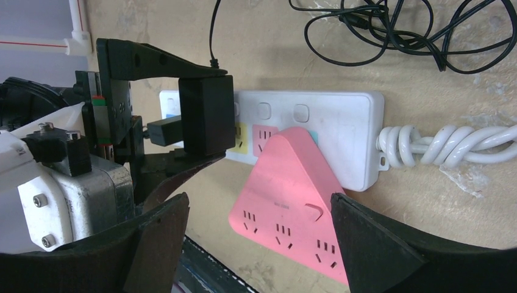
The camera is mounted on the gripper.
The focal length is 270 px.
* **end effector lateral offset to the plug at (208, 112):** 4.7 centimeters to the left
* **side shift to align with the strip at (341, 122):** 6.4 centimeters to the right
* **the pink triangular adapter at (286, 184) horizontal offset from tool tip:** 2.2 centimeters to the right
